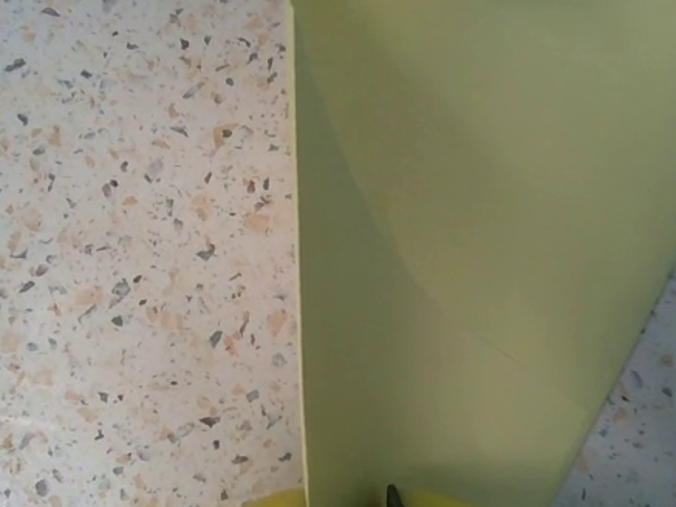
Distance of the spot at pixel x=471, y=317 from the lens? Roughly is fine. 5 in.
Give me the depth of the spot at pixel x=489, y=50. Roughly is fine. 5 in.
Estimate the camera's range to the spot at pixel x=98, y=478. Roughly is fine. 4 in.
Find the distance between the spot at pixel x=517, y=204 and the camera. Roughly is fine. 5 in.
